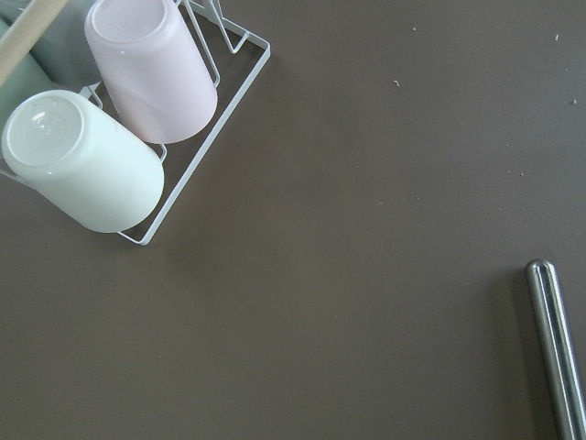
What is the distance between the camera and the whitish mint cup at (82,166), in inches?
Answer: 9.5
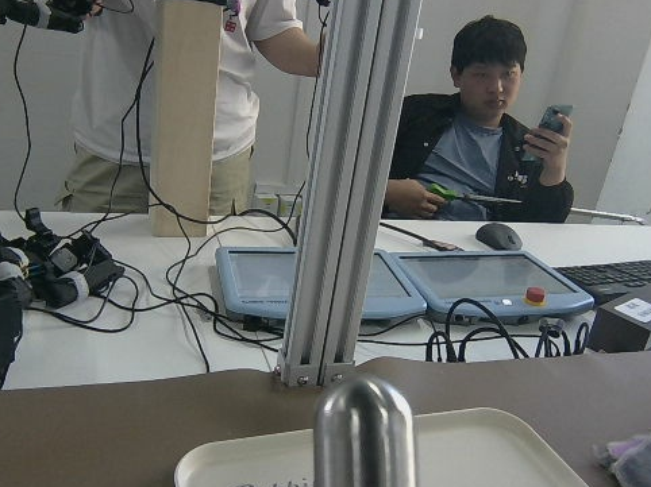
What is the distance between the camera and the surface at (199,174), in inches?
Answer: 43.1
